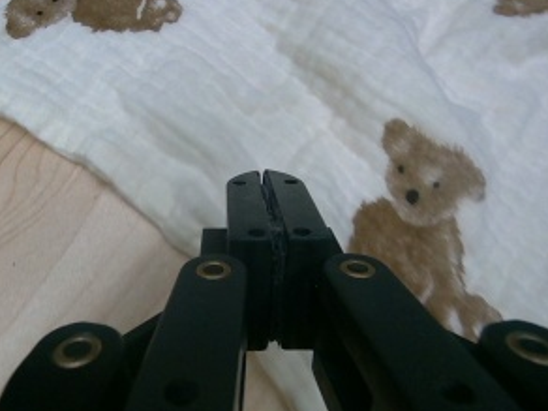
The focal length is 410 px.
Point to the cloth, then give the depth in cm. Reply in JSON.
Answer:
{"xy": [304, 91], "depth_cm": 16.7}

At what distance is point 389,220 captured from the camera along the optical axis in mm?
149

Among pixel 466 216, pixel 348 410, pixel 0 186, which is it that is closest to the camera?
pixel 348 410

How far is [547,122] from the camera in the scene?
6.95 inches

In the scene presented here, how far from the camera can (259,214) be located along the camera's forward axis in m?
0.093

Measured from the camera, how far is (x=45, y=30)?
161 mm

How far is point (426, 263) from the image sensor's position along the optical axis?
0.146 meters

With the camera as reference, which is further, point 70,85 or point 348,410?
point 70,85

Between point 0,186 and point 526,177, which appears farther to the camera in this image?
point 526,177

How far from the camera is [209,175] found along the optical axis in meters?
0.147

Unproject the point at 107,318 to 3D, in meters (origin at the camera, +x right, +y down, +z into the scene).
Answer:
(-0.053, 0.036, 0.123)

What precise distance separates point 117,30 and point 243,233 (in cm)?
12.8

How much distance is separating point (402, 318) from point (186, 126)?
11.4 cm

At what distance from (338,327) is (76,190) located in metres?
0.108

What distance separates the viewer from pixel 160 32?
16.9cm

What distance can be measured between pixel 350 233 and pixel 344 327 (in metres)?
0.077

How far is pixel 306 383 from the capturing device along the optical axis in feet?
0.409

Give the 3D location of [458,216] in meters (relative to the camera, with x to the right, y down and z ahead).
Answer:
(0.066, 0.004, 0.154)
